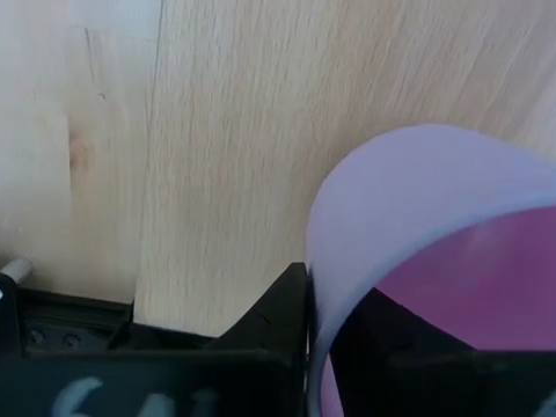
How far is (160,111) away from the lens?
14.7 cm

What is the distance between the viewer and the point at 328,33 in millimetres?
135

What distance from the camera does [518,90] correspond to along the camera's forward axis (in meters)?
0.146

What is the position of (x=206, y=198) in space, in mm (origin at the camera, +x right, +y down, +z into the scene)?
(-30, -4, 159)

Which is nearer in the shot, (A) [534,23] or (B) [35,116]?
(A) [534,23]

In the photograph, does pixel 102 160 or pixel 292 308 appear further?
pixel 102 160

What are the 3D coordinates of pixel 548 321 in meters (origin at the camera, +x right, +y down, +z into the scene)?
(0.092, 0.038, 0.126)

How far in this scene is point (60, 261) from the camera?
0.222m

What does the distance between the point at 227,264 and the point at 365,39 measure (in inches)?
4.29

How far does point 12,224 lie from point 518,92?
261mm

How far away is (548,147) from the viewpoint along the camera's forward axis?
0.511ft

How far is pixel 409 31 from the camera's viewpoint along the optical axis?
5.35 inches

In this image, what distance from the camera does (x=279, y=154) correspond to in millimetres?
153

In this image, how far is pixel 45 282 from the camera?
0.228 m

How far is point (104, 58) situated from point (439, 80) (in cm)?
15.1

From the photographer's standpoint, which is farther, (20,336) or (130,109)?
(20,336)

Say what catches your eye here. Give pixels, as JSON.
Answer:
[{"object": "purple mug", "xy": [459, 266]}]

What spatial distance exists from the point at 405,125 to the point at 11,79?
18.7cm
